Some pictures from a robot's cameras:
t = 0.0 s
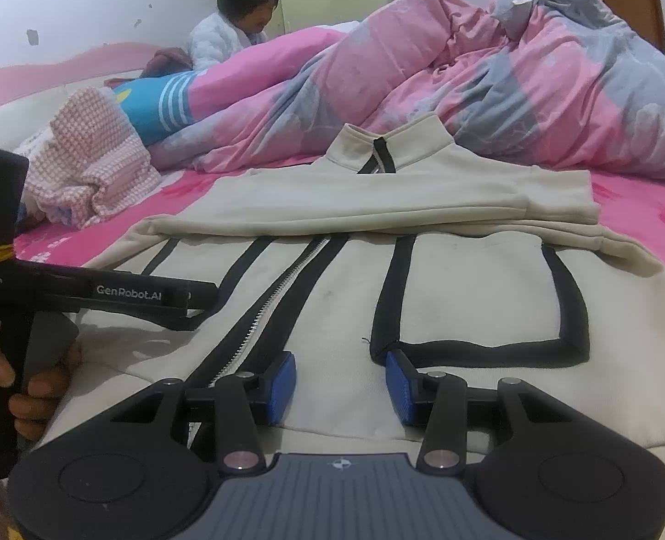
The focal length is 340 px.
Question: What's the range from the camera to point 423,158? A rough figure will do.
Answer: 422 mm.

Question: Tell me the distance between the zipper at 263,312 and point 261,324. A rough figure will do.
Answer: 10 mm.

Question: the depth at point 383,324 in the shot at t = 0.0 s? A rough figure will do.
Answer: 170 mm.

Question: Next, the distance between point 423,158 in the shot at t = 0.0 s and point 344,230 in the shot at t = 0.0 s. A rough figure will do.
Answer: 227 mm.

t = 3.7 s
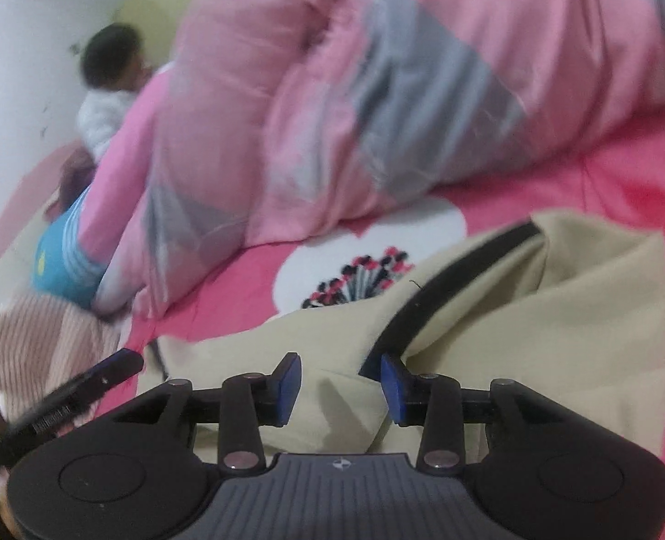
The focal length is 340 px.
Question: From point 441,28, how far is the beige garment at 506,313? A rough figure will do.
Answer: 191 mm.

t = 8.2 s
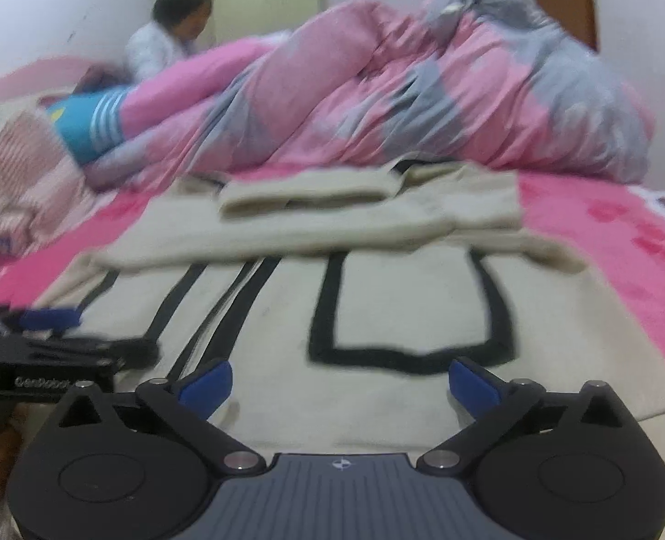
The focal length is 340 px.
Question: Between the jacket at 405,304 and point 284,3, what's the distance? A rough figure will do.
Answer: 2325 mm.

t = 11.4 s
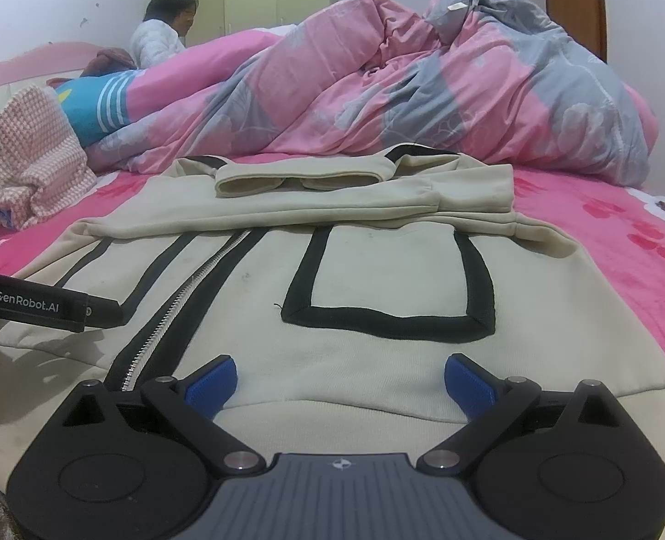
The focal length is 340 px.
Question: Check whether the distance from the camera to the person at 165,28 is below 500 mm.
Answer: No.

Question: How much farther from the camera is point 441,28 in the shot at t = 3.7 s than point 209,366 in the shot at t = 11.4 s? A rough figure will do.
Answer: 74 mm.

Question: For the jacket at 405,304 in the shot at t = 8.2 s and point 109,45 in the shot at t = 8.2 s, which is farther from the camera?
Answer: Point 109,45 in the shot at t = 8.2 s.

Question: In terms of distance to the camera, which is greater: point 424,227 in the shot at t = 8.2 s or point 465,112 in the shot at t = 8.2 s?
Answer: Point 465,112 in the shot at t = 8.2 s.

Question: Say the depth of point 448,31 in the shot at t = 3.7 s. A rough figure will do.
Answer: 181 mm.

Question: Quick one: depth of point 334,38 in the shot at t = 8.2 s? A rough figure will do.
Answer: 536 mm.

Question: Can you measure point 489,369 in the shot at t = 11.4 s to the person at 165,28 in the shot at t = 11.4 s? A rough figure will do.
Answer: 1307 mm.

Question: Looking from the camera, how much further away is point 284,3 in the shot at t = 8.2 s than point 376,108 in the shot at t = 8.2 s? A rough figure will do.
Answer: 1208 mm.

